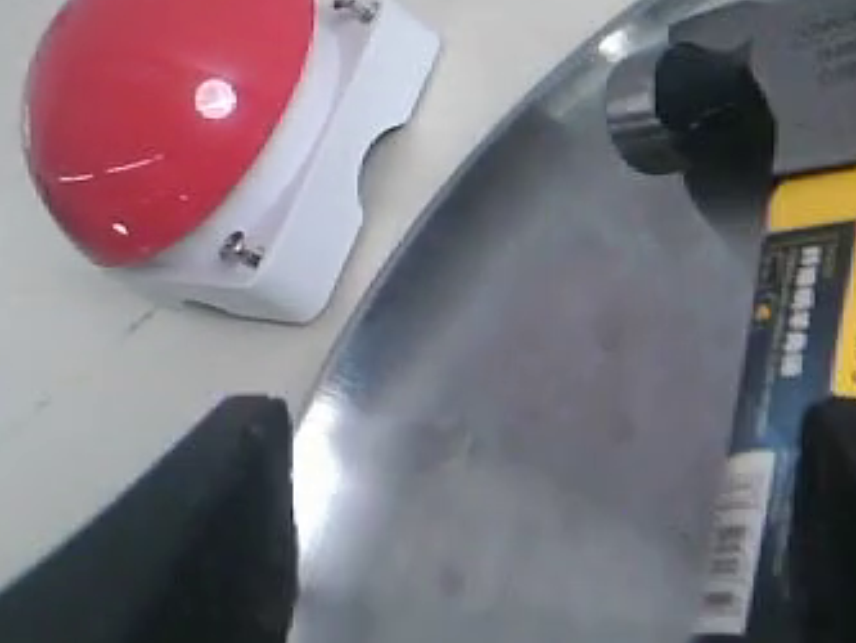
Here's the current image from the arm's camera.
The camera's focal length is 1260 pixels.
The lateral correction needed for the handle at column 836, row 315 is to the right.
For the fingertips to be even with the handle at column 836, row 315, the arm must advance 4.2 cm.
